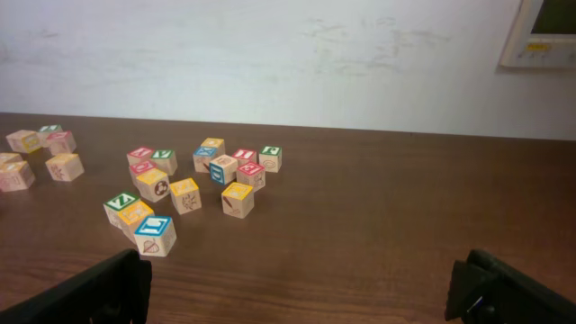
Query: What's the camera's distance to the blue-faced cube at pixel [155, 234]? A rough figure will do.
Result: Approximately 30 centimetres.
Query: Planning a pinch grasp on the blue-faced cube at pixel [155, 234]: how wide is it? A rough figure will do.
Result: Approximately 4 centimetres.
